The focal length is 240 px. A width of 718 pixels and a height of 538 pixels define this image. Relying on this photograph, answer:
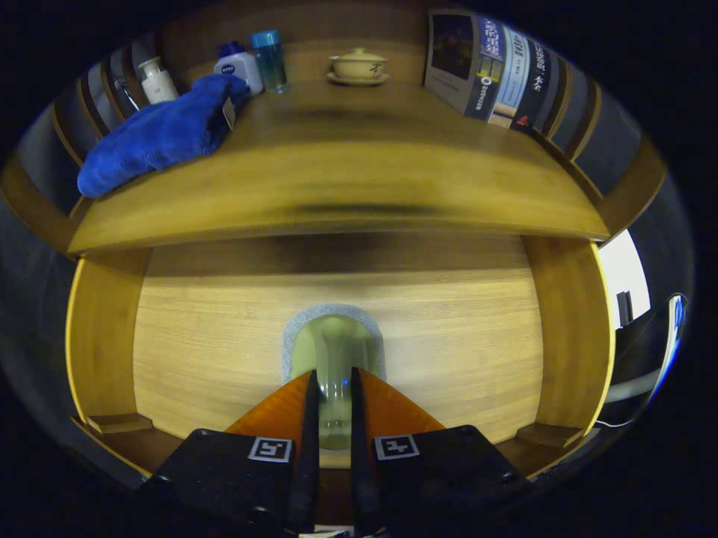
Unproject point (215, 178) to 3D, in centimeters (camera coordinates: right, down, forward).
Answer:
(-9.6, -7.2, 13.2)

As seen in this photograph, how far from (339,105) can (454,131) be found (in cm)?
11.7

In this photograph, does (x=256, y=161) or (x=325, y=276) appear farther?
(x=325, y=276)

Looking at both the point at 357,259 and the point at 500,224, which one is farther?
the point at 357,259

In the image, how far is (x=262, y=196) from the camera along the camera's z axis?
4.87 inches

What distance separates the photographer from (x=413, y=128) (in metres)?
0.168

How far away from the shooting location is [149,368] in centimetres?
16.4

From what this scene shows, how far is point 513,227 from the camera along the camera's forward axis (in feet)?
0.412

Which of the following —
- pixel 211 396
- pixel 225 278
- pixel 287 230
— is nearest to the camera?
pixel 287 230

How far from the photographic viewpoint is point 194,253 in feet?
0.761

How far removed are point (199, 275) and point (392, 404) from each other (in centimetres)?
23.6

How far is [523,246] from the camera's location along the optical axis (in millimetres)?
257

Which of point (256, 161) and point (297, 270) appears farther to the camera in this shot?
point (297, 270)

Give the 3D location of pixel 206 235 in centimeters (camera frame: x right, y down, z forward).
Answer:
(-8.7, -2.3, 11.6)

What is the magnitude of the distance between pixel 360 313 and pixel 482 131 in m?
0.244

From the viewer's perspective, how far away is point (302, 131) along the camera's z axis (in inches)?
6.30

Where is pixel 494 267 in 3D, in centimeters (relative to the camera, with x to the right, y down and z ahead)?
(15.3, -0.2, 24.0)

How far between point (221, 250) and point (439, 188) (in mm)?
227

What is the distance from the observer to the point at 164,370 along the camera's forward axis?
167mm

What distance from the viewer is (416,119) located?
17.8 cm

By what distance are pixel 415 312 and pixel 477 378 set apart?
102mm

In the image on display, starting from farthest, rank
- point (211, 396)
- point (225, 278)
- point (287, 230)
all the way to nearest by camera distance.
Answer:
point (225, 278) > point (211, 396) > point (287, 230)

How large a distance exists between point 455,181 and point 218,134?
0.198 metres
